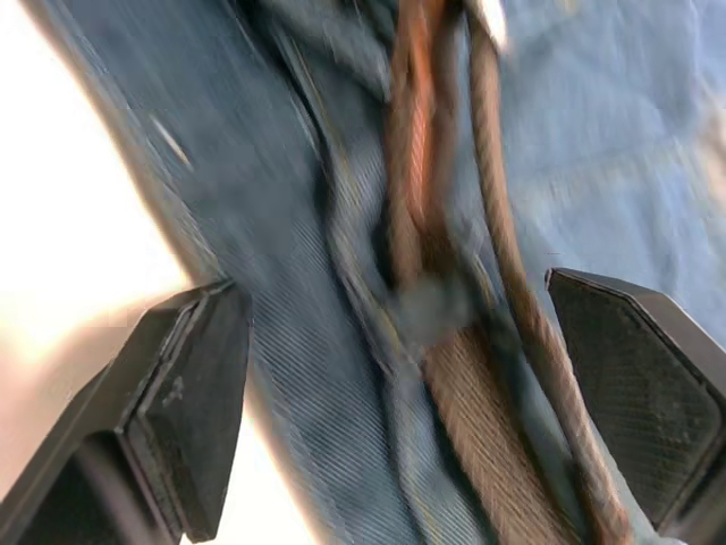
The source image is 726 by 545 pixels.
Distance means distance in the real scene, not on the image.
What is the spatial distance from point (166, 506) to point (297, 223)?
0.209 ft

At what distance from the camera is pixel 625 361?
0.244ft

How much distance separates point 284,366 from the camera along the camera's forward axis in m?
0.099

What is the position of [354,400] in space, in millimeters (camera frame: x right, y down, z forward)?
(-2, 30, 100)

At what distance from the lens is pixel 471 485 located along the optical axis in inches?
4.08

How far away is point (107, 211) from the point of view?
98 mm

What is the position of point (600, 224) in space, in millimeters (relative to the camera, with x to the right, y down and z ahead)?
(111, -20, 208)

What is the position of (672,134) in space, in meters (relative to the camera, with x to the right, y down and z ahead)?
(0.181, -0.078, 0.259)

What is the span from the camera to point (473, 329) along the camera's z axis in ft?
0.356

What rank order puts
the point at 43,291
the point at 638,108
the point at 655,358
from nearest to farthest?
the point at 655,358, the point at 43,291, the point at 638,108

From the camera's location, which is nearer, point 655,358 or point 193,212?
point 655,358

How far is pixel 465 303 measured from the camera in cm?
10.9

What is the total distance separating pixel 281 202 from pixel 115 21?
0.057 m

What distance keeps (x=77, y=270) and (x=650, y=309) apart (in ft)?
0.361

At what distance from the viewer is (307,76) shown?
112 millimetres

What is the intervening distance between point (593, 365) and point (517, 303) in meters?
0.029

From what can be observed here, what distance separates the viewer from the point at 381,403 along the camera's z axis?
10.2 centimetres

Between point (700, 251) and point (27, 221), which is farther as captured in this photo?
point (700, 251)

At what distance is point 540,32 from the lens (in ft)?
0.660

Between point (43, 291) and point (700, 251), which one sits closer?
point (43, 291)

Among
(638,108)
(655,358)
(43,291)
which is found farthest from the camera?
(638,108)

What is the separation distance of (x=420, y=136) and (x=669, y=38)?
0.251m
